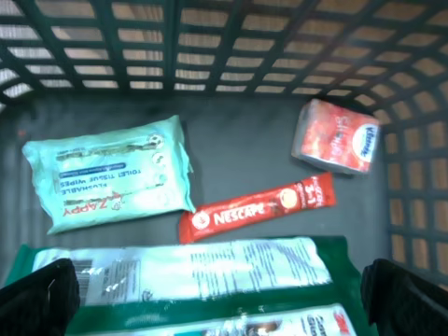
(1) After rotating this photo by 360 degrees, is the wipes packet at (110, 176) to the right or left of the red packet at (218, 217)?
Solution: left
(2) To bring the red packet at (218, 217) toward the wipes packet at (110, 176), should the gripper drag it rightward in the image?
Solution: no
